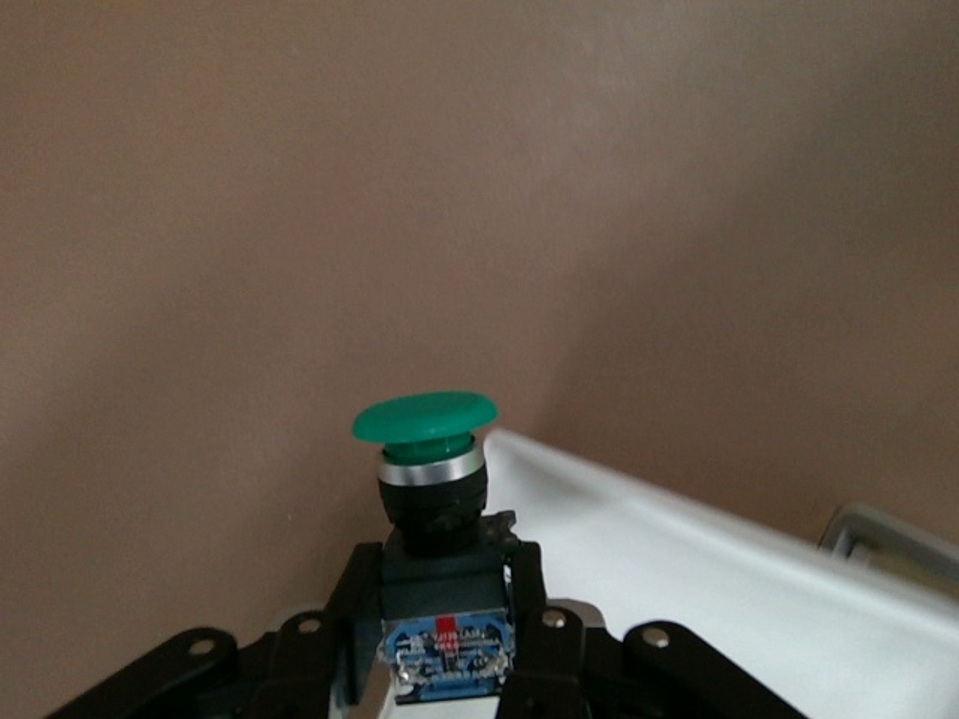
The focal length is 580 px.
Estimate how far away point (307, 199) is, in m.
0.297
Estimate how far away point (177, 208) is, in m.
0.299
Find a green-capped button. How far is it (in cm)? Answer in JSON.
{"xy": [427, 427], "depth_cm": 14.6}
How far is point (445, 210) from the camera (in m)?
0.297
